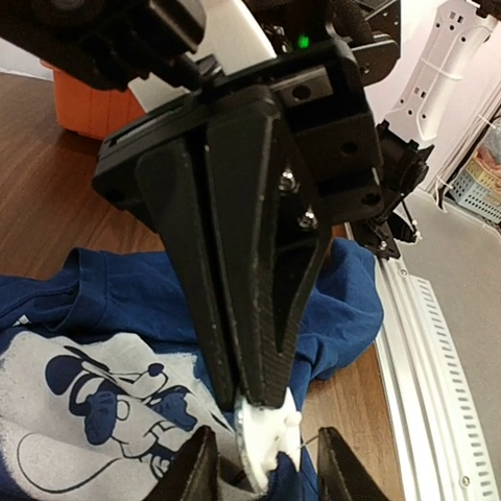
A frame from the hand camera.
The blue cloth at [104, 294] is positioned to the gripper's left.
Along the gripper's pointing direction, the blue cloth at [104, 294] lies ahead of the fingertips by 5.6 in.
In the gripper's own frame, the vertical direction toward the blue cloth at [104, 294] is down.
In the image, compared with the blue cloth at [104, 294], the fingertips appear lower.
